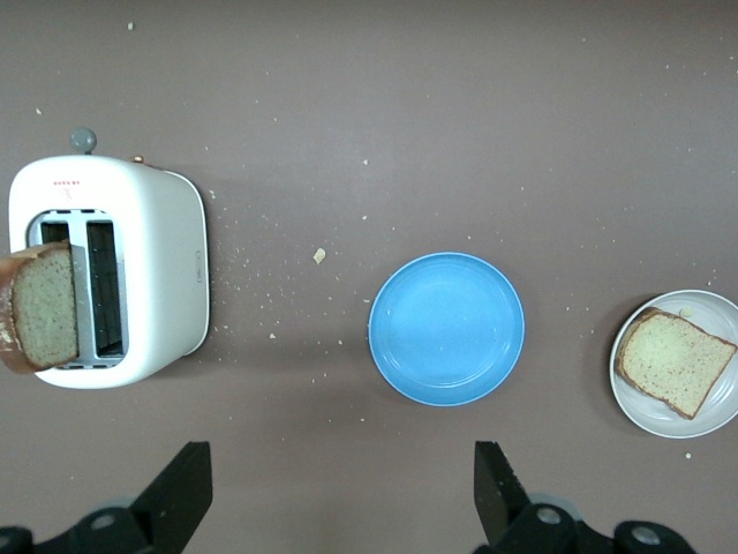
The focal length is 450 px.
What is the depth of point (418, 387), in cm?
58.6
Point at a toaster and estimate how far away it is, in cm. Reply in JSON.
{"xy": [129, 218], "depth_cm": 40.9}
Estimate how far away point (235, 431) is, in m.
0.597
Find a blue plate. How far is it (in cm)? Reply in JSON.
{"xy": [446, 322], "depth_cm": 58.4}
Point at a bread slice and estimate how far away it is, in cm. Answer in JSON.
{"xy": [670, 358], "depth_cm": 58.0}
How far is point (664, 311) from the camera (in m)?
0.588
